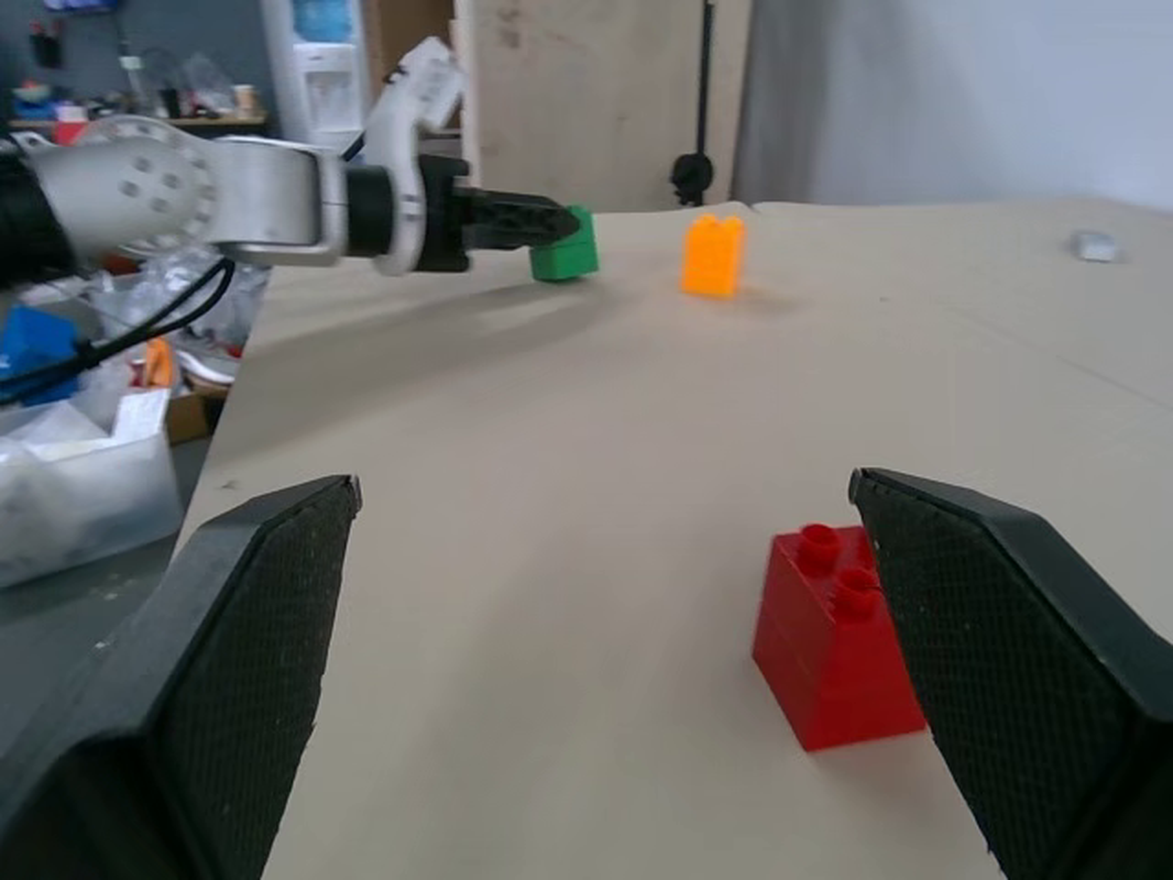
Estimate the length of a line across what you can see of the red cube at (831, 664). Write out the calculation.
Physical size ≈ 5.0 cm
Opposite edges: (790, 532), (856, 742)
Size in pixels = √((856 − 790)² + (742 − 532)²) = 220 px
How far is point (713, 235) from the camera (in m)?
0.433
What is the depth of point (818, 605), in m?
0.147
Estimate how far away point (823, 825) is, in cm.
14.6
